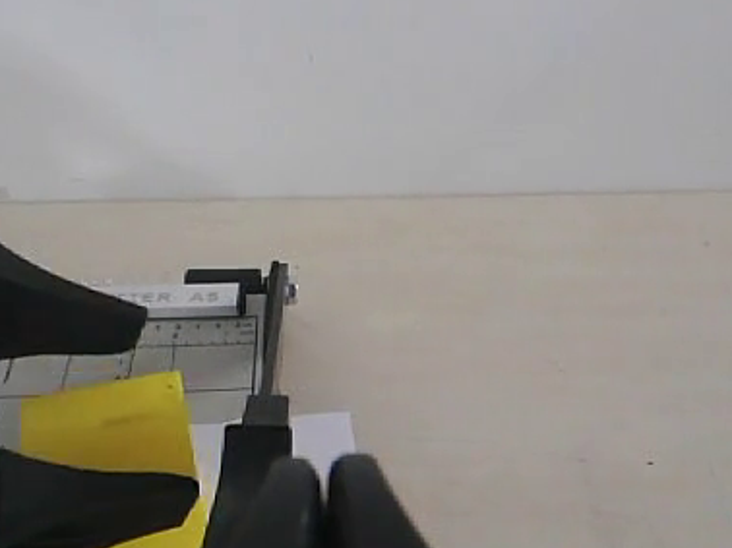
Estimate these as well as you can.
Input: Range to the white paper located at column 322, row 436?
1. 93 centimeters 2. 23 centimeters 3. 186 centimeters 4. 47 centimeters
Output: 4
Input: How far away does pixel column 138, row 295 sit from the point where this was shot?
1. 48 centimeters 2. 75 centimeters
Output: 1
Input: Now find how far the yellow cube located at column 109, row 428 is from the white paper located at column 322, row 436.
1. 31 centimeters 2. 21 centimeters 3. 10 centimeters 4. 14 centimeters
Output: 4
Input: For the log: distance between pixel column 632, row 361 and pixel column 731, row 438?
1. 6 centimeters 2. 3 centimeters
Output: 1
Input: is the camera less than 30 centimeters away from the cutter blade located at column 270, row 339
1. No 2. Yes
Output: 1
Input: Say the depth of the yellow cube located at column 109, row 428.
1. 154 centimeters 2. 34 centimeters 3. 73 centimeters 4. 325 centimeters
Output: 2
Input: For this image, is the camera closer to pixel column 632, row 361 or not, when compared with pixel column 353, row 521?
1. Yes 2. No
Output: 2
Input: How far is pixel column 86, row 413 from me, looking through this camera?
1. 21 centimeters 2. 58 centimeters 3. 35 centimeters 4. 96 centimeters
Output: 3
